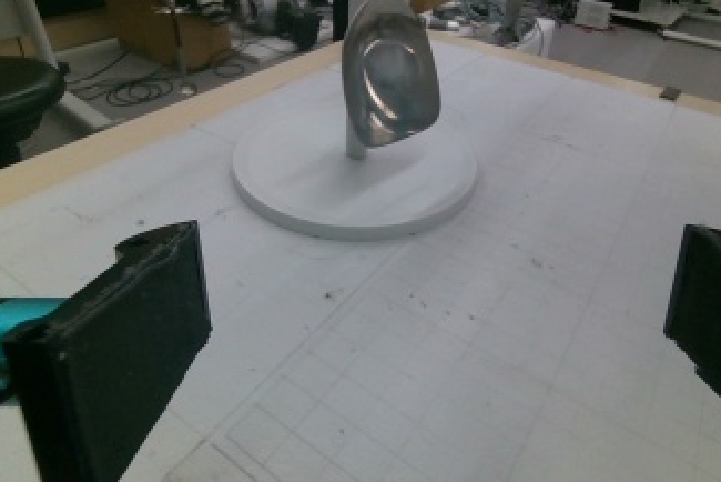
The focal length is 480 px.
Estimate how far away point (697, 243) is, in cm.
8.2
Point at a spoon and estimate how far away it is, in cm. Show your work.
Pixel: (389, 69)
Endpoints: (342, 55), (427, 41)
Size in the image = √((427 − 342)² + (55 − 41)²) = 86 px
Physical size ≈ 6.1 cm
Depth = focal length × physical size ÷ size in the image = 480 × 6.1 ÷ 86 = 34.0 cm
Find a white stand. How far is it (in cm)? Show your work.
Pixel: (333, 196)
Endpoints: (233, 155), (469, 196)
Size in the image = √((469 − 233)² + (196 − 155)²) = 240 px
Physical size ≈ 19.9 cm
Depth = focal length × physical size ÷ size in the image = 480 × 19.9 ÷ 240 = 39.8 cm
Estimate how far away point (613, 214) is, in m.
0.391
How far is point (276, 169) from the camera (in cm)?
39.3
